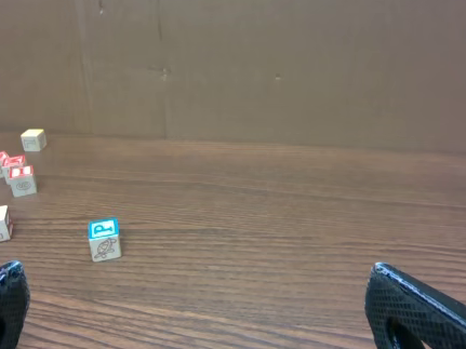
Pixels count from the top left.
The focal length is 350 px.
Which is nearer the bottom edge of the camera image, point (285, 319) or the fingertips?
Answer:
Point (285, 319) is nearer the bottom of the camera image than the fingertips.
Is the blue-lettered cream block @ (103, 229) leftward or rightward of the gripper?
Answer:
For the blue-lettered cream block @ (103, 229), it's left.
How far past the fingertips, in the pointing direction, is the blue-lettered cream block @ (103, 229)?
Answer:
22.7 centimeters in the pointing direction.
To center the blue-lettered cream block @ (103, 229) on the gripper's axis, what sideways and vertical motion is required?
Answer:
Move 9.7 centimeters to the left and 15.3 centimeters down.
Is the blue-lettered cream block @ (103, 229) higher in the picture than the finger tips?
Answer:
Yes.
